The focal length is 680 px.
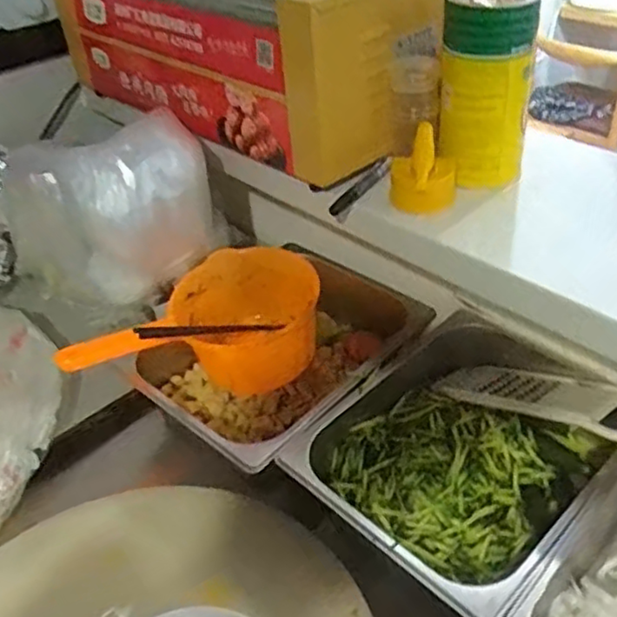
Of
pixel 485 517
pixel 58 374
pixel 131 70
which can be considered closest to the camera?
pixel 485 517

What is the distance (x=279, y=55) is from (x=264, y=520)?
51.4 cm

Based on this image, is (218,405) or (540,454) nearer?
(540,454)

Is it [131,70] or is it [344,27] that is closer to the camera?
[344,27]

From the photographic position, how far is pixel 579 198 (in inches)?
30.74

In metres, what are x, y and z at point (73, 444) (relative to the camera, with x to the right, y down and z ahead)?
(-0.296, 0.172, 0.866)

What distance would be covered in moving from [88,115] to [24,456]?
1.918ft

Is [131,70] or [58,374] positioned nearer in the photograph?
[58,374]

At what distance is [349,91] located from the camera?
2.516ft

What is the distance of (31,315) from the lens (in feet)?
3.223

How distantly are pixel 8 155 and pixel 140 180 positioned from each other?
1.167 feet

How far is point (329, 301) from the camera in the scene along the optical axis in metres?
0.965

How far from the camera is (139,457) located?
903 mm

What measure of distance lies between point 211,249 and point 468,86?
15.49 inches

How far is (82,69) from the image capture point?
111.8 cm

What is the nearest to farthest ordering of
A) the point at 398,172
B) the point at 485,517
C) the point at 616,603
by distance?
1. the point at 616,603
2. the point at 485,517
3. the point at 398,172

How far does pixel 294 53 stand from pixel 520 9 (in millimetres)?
230

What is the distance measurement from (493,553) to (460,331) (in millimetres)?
270

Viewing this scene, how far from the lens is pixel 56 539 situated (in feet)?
2.391

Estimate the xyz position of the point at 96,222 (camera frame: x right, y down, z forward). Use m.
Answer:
(-0.260, -0.106, 0.845)

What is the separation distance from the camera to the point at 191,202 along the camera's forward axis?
2.897 feet

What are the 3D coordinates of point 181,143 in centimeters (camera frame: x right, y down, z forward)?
(-15.3, -19.9, 82.6)

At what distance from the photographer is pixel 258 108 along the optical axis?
80.8cm
